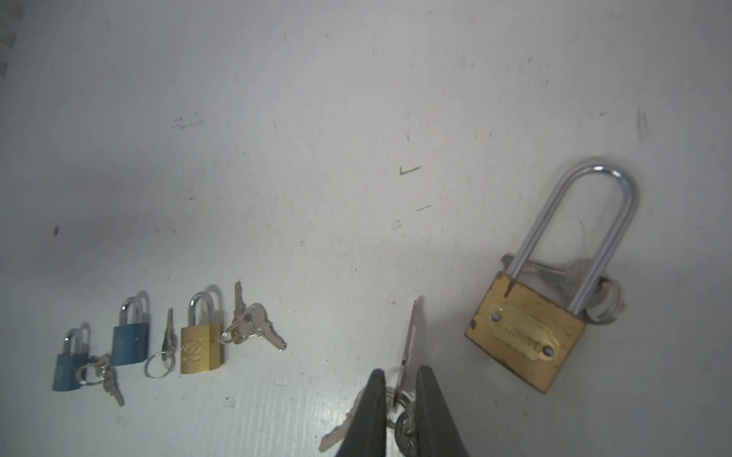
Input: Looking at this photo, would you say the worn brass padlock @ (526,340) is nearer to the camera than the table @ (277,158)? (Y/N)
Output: Y
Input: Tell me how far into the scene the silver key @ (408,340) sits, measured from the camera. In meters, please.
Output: 0.109
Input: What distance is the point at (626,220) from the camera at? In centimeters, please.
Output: 8.6
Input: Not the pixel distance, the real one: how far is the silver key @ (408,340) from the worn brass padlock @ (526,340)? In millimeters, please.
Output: 46
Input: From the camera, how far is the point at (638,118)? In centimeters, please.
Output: 8.9
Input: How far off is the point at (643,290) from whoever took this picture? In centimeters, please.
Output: 8.3
